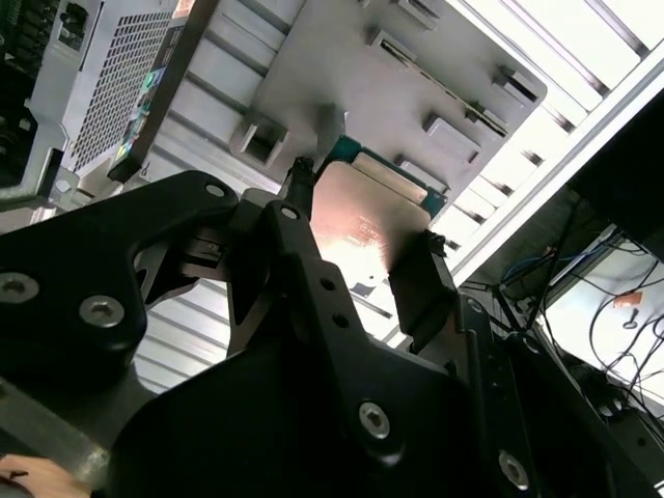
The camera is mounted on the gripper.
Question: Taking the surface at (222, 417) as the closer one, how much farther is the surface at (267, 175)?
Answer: That's about 34.9 cm.

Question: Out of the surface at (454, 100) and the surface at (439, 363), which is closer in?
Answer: the surface at (439, 363)

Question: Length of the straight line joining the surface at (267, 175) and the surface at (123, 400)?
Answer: 36.1 cm or so.

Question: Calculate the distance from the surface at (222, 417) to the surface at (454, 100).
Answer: Looks like 36.6 cm.

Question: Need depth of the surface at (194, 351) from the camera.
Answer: The camera is 54.0 cm from the surface at (194, 351).

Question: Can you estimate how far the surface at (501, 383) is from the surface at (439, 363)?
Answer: Best guess: 1.9 cm.

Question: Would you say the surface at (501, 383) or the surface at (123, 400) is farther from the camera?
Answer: The more distant is the surface at (501, 383).

